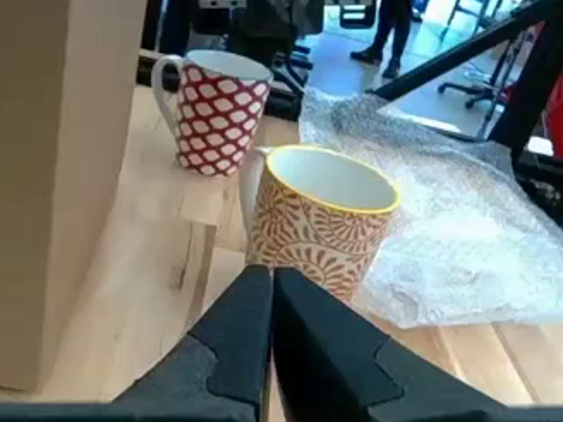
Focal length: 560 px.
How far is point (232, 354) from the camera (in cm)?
6.9
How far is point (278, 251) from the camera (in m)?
0.328
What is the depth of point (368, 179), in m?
0.345
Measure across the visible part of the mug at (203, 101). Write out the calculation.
Physical size ≈ 11.3 cm
Edges: (182, 166), (220, 52)
Apparent size = √((220 - 182)² + (166 - 52)²) = 120 px
